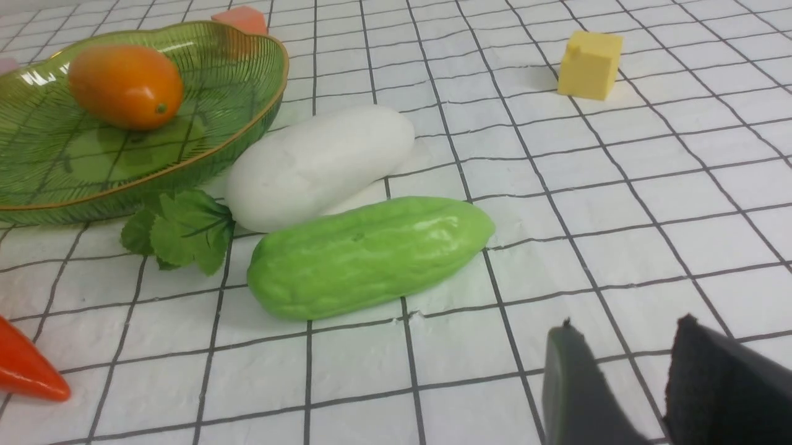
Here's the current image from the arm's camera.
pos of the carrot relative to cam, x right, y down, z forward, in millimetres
(-173, 68, 259)
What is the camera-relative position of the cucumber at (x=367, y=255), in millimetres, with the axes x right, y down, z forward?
(-19, 11, 259)
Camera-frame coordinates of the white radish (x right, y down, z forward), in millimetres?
(-51, -40, 316)
